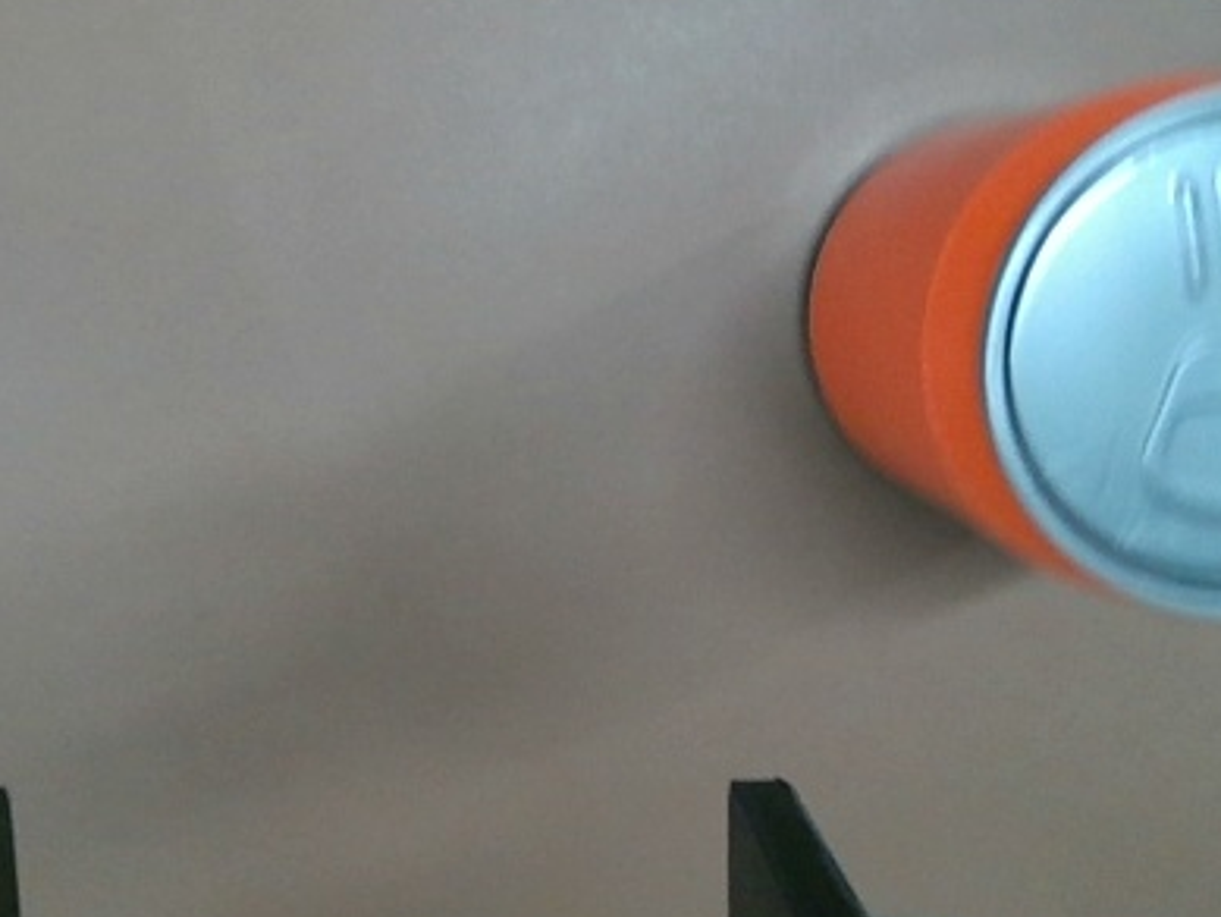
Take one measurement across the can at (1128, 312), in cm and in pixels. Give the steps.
Physical size: about 16.4 cm
Edges: (1128, 86), (1128, 591)
Size in pixels = 591 - 86 = 505 px
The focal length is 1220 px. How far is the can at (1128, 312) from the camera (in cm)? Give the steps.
Depth = focal length * physical size / size in pixels = 1220 * 16.4 / 505 = 39.6 cm
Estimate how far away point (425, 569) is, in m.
0.606
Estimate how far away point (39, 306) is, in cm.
60.1
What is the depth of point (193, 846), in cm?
63.1
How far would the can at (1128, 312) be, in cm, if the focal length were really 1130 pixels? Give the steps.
Depth = focal length * physical size / size in pixels = 1130 * 16.4 / 505 = 36.7 cm
